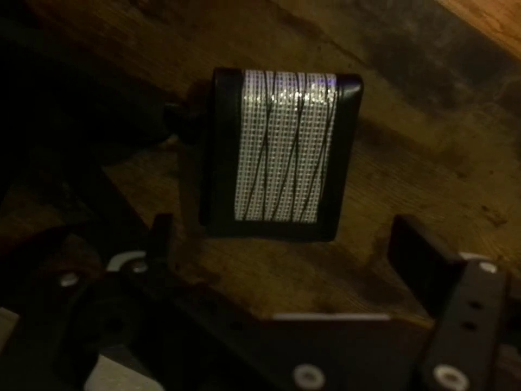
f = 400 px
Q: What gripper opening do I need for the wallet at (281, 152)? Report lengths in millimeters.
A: 92 millimeters
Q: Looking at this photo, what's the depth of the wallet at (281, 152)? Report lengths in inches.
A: 9.7 inches
